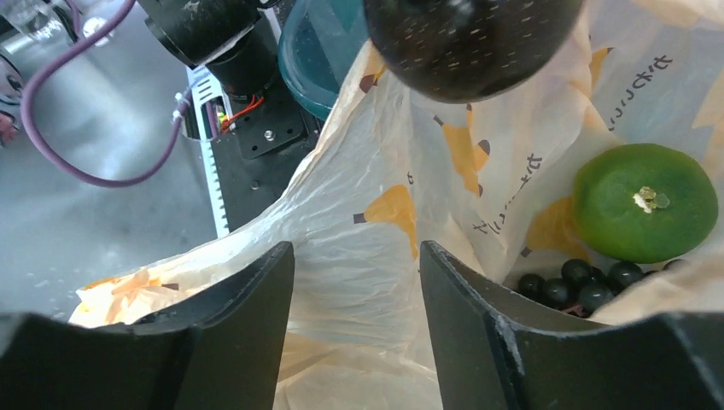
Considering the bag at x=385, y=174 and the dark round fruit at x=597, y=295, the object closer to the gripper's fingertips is the bag.
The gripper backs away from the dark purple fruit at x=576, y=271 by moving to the left.
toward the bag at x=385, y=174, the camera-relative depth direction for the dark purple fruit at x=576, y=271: closer
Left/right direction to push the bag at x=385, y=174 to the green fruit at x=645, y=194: right.
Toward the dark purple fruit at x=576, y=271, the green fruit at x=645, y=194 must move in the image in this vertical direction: down.
